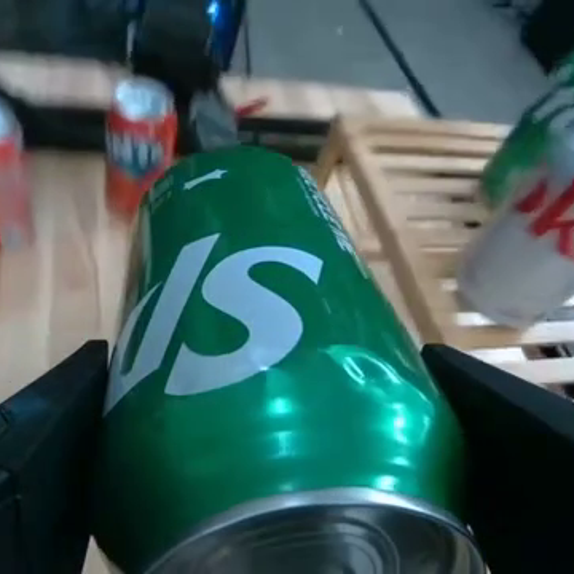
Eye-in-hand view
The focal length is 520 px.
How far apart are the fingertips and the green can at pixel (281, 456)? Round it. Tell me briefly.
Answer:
Something like 4 cm.
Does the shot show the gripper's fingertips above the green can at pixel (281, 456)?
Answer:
Yes.
